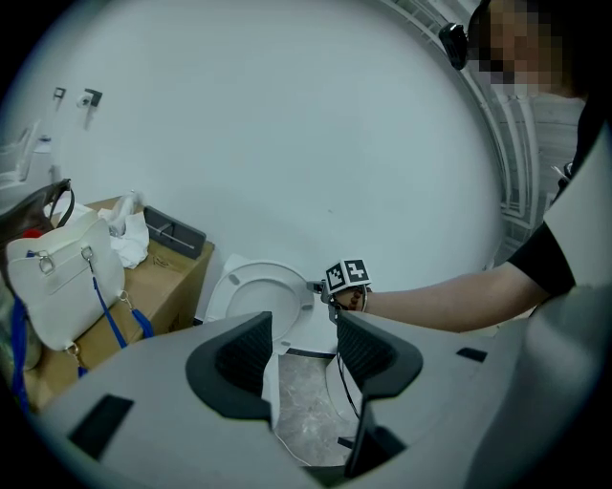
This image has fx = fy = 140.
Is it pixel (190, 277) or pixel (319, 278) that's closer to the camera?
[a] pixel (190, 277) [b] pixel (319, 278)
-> [a] pixel (190, 277)
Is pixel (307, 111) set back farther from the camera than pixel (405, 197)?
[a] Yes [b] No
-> [b] No
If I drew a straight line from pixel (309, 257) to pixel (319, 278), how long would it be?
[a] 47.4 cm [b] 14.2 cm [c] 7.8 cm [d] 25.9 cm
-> [b] 14.2 cm
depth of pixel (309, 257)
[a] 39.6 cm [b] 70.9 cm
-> [b] 70.9 cm
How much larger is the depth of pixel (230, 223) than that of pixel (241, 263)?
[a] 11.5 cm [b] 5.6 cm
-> [a] 11.5 cm
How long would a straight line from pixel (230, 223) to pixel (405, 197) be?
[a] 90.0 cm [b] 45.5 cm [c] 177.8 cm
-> [a] 90.0 cm
